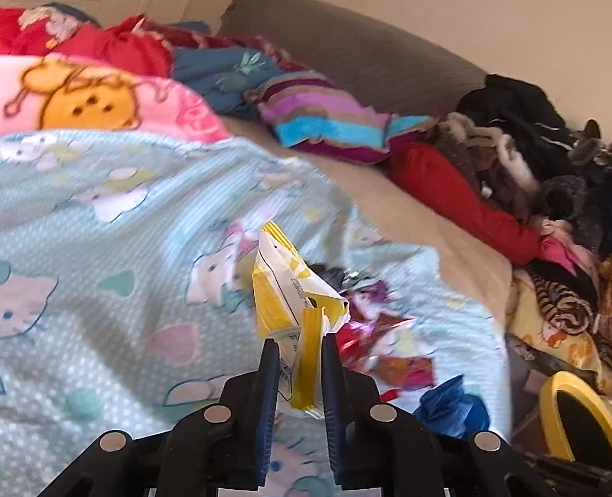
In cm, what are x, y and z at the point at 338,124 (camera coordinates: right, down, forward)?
(7.6, -29.1, 75.3)

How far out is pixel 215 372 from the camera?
196mm

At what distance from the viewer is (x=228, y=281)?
26.9cm

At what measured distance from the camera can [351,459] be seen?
2.53 inches

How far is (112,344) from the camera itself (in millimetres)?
173

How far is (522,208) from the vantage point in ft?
3.03

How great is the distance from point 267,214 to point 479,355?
29.3cm

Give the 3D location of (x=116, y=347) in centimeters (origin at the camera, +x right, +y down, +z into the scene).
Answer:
(-11.3, 5.8, 17.3)

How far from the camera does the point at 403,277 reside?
396 mm

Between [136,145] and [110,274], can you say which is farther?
[136,145]

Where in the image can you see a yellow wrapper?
[291,299]

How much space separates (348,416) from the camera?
7.6cm

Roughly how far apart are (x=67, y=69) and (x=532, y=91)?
4.556 feet

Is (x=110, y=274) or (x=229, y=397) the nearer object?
(x=229, y=397)

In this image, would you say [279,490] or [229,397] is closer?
[229,397]

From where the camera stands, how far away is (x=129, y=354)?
174 millimetres

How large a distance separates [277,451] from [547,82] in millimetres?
1942

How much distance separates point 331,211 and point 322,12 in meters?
1.72
